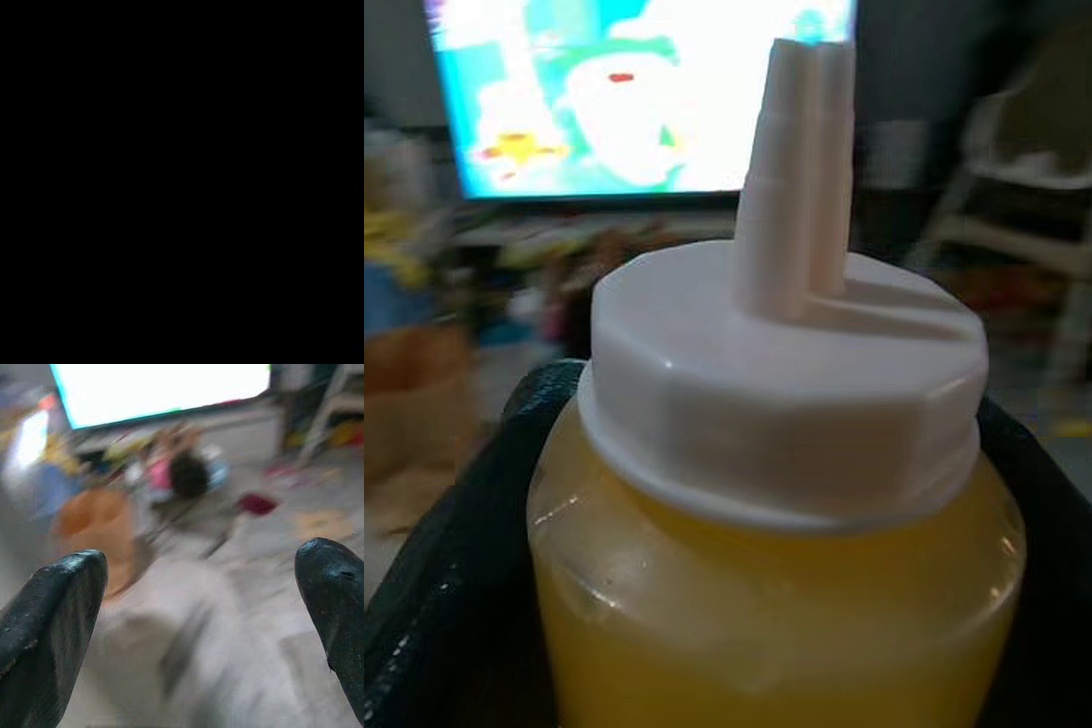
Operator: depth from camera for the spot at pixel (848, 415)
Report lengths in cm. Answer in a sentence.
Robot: The spot at pixel (848, 415) lies at roughly 5.8 cm from the camera.
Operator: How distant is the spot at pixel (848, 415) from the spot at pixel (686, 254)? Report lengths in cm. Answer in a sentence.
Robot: The segment joining the spot at pixel (686, 254) and the spot at pixel (848, 415) has a length of 2.8 cm.
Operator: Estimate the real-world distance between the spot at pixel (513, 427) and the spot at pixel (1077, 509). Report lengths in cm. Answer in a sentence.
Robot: The segment joining the spot at pixel (513, 427) and the spot at pixel (1077, 509) has a length of 6.2 cm.
